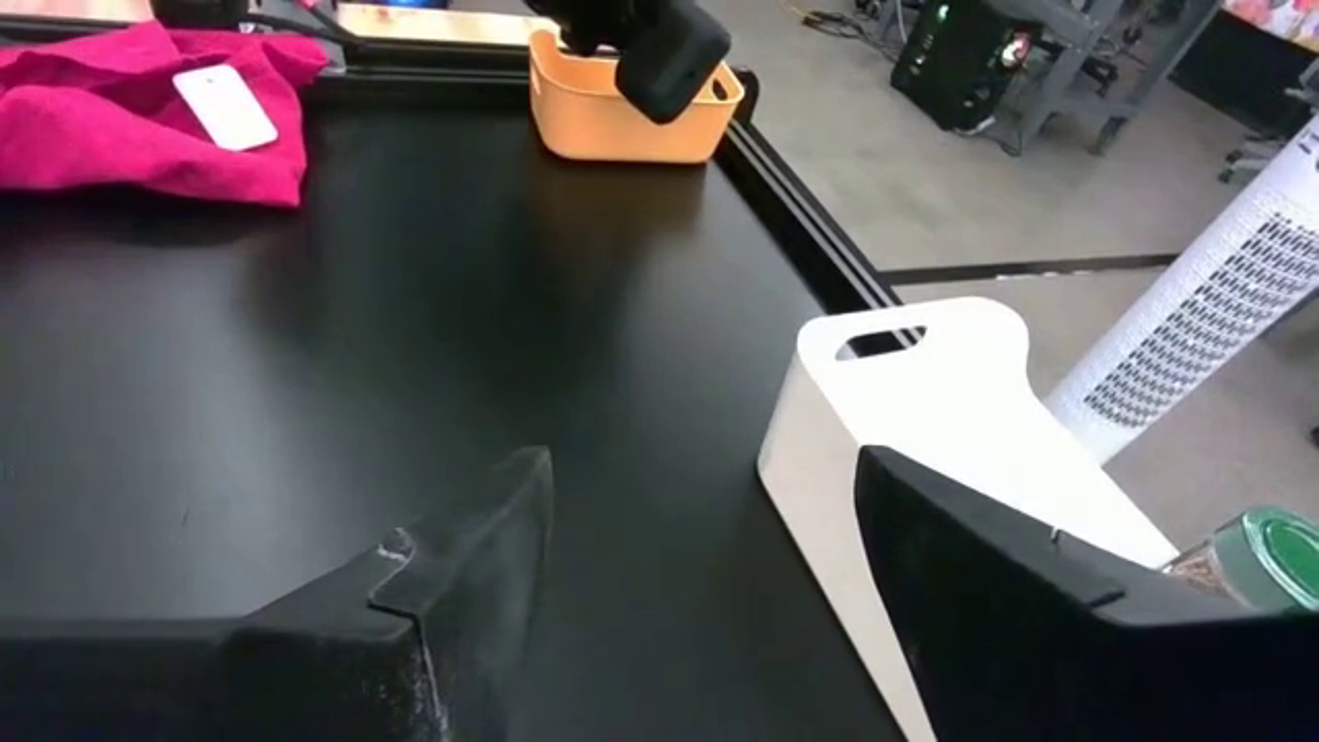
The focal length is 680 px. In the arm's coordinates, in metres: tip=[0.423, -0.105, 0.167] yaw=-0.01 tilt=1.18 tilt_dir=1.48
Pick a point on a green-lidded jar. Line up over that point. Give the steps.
Green-lidded jar: at (1252, 563)
Going straight down, the gripper lands: below the picture
Gap right in the picture ≈ 0.202 m
Gap up in the picture ≈ 0.048 m
Picture right, in the arm's axes = (cos(yaw), sin(yaw)) = (cos(-0.01), sin(-0.01)) = (1.000, -0.010)
Picture up, in the arm's axes = (-sin(yaw), cos(yaw)) = (0.010, 1.000)
Move = gap right × picture right + gap up × picture up = 0.202 × (1.000, -0.010) + 0.048 × (0.010, 1.000) = (0.202, 0.046) m
Goal = tip + move = (0.423, -0.105) + (0.202, 0.046) = (0.625, -0.059) m
Length of the move = √(0.202² + 0.046²) = 0.207 m
Lined up before the move (within 0.02 m)? 0.207 ≥ 0.02, so no
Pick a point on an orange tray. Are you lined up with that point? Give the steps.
Orange tray: at (592, 126)
Going straight down, the gripper lands: below the picture
Gap right in the picture ≈ -0.033 m
Gap up in the picture ≈ 0.398 m
Picture right, in the arm's axes = (cos(yaw), sin(yaw)) = (cos(-0.01), sin(-0.01)) = (1.000, -0.010)
Picture up, in the arm's axes = (-sin(yaw), cos(yaw)) = (0.010, 1.000)
Move = gap right × picture right + gap up × picture up = -0.033 × (1.000, -0.010) + 0.398 × (0.010, 1.000) = (-0.029, 0.398) m
Goal = tip + move = (0.423, -0.105) + (-0.029, 0.398) = (0.394, 0.293) m
Length of the move = √((-0.029)² + 0.398²) = 0.399 m
Lined up (within 0.02 m)? 0.399 ≥ 0.02, so no
